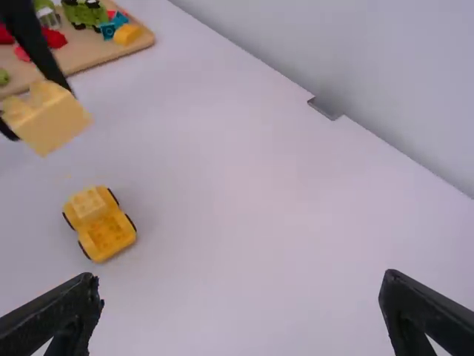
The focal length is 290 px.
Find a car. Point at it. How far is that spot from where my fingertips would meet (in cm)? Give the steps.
Where the fingertips would meet: at (240, 288), depth ~ 9.5 cm
Car: at (101, 224), depth ~ 34.2 cm
Ahead = object depth - fingertip depth = 34.2 - 9.5 = 24.7 cm
Right of the fingertips ~ -16.3 cm
Down from the fingertips ~ 1.6 cm
Straight-line distance = sqrt(ahead**2 + right**2 + down**2) = sqrt(24.7**2 + (-16.3)**2 + 1.6**2) = 29.6 cm
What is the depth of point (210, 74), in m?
0.57
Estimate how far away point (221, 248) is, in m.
0.35
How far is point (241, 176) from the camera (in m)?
0.42
